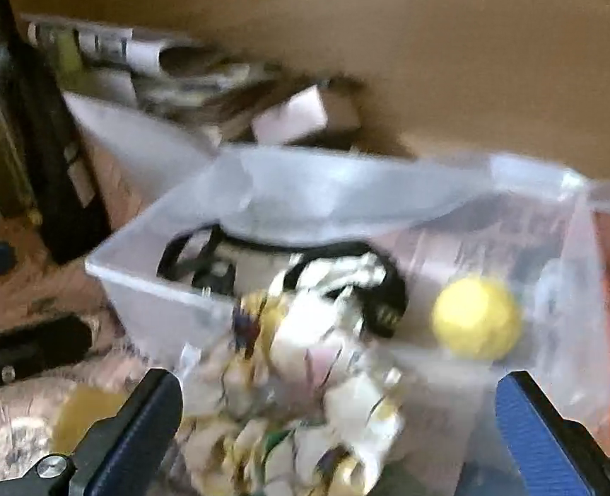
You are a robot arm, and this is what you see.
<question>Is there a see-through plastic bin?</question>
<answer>Yes, there is.</answer>
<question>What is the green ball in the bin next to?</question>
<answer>The ball is yellow, not green, and it sits to the right of a black strap-like item.</answer>
<question>What's the camera depth reading for the crumpled white-and-yellow cloth at x=299, y=395?</question>
<answer>5.5 inches</answer>
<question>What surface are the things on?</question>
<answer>A patterned, pinkish-brown surface</answer>
